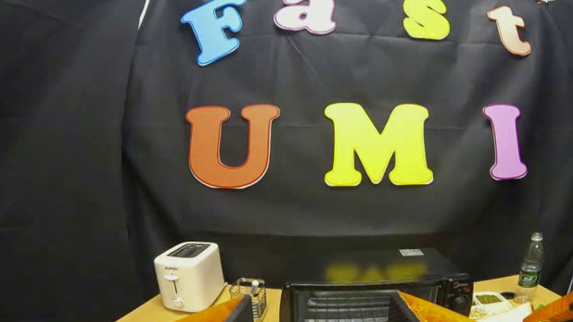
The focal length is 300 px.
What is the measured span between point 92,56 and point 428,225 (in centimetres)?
124.8

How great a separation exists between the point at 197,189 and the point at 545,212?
1.181m

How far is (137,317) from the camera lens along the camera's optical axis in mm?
535

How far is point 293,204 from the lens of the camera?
0.851 meters

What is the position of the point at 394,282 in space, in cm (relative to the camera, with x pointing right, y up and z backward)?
(16.5, -21.9, -40.6)

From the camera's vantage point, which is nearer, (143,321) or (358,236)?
(143,321)

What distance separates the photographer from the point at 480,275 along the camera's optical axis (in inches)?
29.21

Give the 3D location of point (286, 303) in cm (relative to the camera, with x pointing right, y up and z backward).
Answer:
(-0.6, -25.5, -42.0)

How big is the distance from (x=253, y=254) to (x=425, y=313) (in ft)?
2.604

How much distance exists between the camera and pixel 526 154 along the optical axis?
0.752 m

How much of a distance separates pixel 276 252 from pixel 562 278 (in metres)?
1.103

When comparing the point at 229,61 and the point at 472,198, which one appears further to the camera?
the point at 229,61

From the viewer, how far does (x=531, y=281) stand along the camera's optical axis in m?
0.458

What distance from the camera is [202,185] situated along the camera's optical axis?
0.889m

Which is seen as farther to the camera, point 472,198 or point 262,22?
point 262,22

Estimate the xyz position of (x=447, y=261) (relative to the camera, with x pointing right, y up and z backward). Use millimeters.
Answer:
(307, -223, -481)

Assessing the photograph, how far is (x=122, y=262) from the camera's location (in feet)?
2.779

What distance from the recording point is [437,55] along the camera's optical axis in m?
0.853

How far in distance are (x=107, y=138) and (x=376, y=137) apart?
0.873 m

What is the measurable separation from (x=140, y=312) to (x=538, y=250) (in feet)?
3.148

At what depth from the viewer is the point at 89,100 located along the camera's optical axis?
791 millimetres
